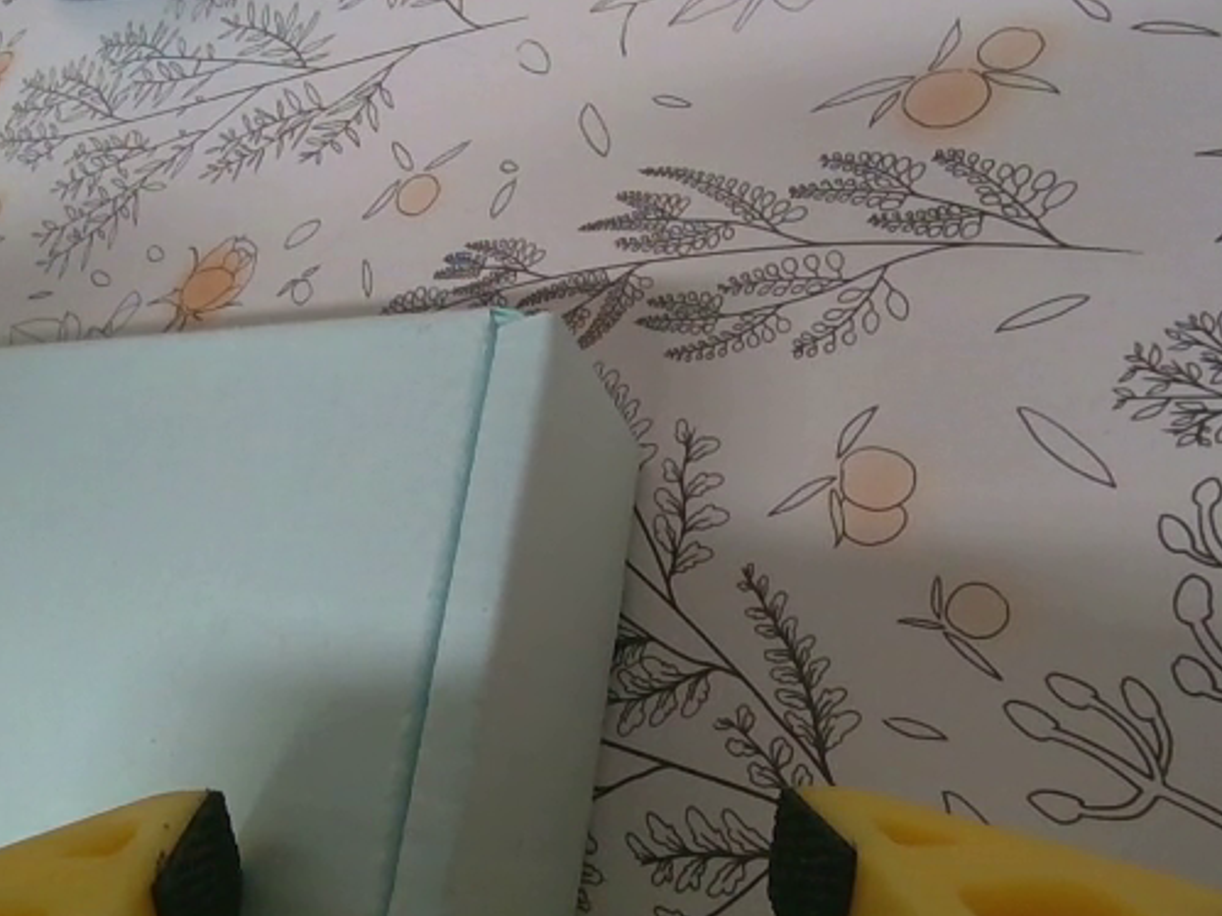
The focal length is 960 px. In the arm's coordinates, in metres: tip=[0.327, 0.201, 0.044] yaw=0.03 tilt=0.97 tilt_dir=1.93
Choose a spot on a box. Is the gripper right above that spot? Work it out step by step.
Box: pixel (290, 569)
Spot straight below the gripper: (509, 836)
Offset right in the picture ~ -0.022 m
Offset up in the picture ~ 0.029 m
Picture right, in the arm's axes = (cos(yaw), sin(yaw)) = (cos(0.03), sin(0.03)) = (1.000, 0.030)
Picture up, in the arm's axes = (-sin(yaw), cos(yaw)) = (-0.030, 1.000)
Move = offset right * picture right + offset up * picture up = -0.022 * (1.000, 0.030) + 0.029 * (-0.030, 1.000) = (-0.023, 0.028) m
New position = tip + move = (0.327, 0.201) + (-0.023, 0.028) = (0.304, 0.229) m
Distance to move = sqrt((-0.023)**2 + 0.028**2) = 0.036 m
Lined up (within 0.02 m)? 0.036 >= 0.02, so no
